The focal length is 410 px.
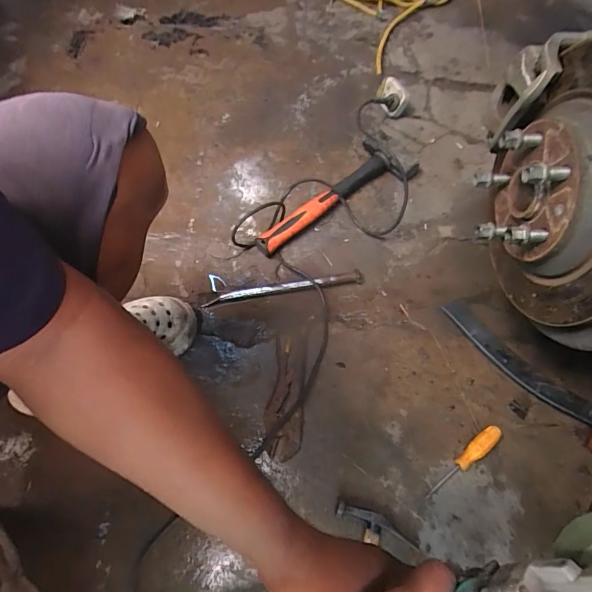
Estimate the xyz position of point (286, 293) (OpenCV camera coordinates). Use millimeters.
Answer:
(-19, -4, 788)

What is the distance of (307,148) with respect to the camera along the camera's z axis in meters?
0.91

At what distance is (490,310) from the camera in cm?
77.5

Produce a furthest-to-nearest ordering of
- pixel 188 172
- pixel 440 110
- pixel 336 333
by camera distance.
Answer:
pixel 440 110 → pixel 188 172 → pixel 336 333

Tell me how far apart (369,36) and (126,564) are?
1.31 metres

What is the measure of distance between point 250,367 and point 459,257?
474 mm

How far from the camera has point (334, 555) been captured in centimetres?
31.7

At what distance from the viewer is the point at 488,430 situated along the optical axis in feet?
2.12

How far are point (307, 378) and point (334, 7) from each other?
1.11 metres

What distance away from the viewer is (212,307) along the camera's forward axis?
75.9cm

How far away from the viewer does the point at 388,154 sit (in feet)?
2.90

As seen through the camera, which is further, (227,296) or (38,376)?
(227,296)

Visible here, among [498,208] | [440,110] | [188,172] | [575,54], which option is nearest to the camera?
[575,54]

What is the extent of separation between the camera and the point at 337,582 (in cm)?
30.6

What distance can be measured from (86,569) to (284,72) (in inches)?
41.99

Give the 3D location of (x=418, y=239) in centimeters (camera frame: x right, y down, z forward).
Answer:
(25.4, -11.7, 85.4)

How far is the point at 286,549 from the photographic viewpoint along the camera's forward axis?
1.014 ft

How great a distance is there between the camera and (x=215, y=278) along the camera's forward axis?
31.51 inches

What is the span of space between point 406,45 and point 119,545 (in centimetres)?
129.3

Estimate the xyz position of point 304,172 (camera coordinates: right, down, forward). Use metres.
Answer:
(0.019, -0.268, 0.898)

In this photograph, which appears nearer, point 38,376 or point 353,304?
point 38,376

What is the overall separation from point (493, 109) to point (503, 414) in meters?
0.47

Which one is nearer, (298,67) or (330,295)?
(330,295)
